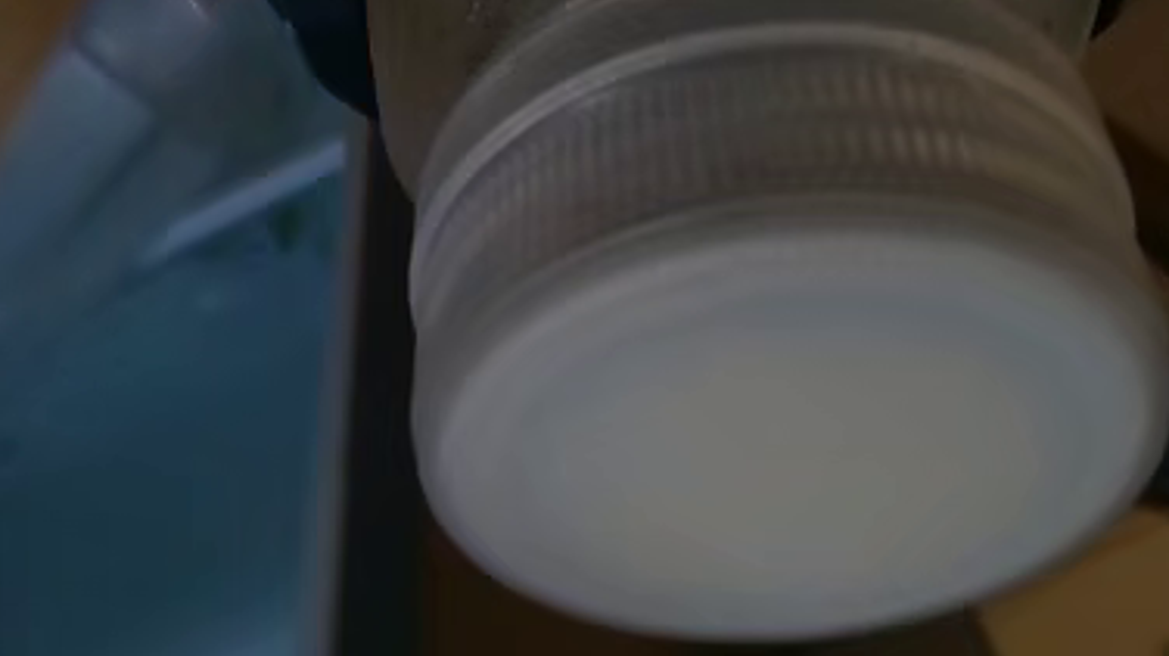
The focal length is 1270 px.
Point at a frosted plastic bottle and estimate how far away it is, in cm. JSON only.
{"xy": [791, 321], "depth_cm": 5.8}
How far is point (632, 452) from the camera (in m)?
0.064
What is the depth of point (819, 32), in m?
0.059
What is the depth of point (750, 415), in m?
0.063
